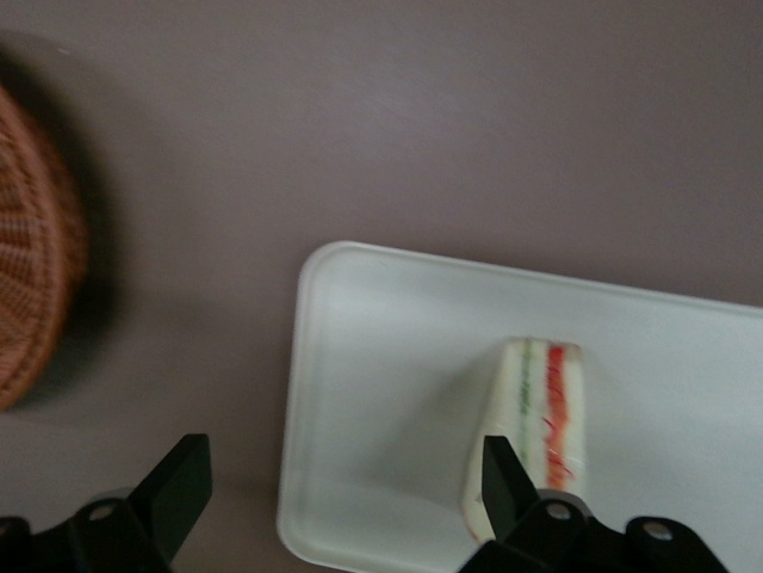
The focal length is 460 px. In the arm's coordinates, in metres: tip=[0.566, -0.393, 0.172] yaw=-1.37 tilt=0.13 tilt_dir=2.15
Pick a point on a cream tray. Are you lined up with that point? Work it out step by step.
Cream tray: pixel (394, 358)
Going straight down, the gripper lands at: (394, 317)
Gap right in the image ≈ 0.000 m
Gap up in the image ≈ -0.031 m
Image right, in the arm's axes = (cos(yaw), sin(yaw)) = (cos(-1.37), sin(-1.37)) = (0.199, -0.980)
Image up, in the arm's axes = (-sin(yaw), cos(yaw)) = (0.980, 0.199)
Move = gap right × image right + gap up × image up = 0.000 × (0.199, -0.980) + (-0.031) × (0.980, 0.199) = (-0.030, -0.006) m
Target = tip + move = (0.566, -0.393) + (-0.030, -0.006) = (0.536, -0.399) m
Distance to move = √((-0.030)² + (-0.006)²) = 0.031 m
Lined up (within 0.02 m)? 0.031 ≥ 0.02, so no
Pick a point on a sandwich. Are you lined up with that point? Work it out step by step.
Sandwich: pixel (543, 418)
Going straight down, the gripper lands at: (394, 317)
Gap right in the image ≈ 0.095 m
Gap up in the image ≈ -0.050 m
Image right, in the arm's axes = (cos(yaw), sin(yaw)) = (cos(-1.37), sin(-1.37)) = (0.199, -0.980)
Image up, in the arm's axes = (-sin(yaw), cos(yaw)) = (0.980, 0.199)
Move = gap right × image right + gap up × image up = 0.095 × (0.199, -0.980) + (-0.050) × (0.980, 0.199) = (-0.030, -0.103) m
Target = tip + move = (0.566, -0.393) + (-0.030, -0.103) = (0.536, -0.496) m
Distance to move = √((-0.030)² + (-0.103)²) = 0.107 m
Lined up (within 0.02 m)? 0.107 ≥ 0.02, so no
